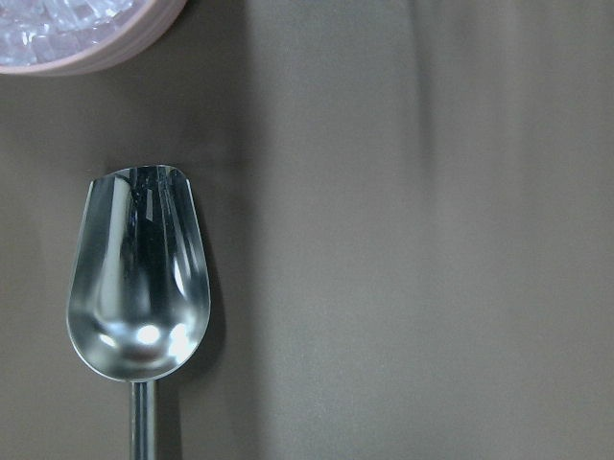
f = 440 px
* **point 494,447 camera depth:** 33.7 cm
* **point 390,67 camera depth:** 31.7 cm
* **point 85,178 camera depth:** 33.0 cm
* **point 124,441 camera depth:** 34.6 cm
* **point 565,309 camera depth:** 32.7 cm
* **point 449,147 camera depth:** 32.0 cm
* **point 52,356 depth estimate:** 34.2 cm
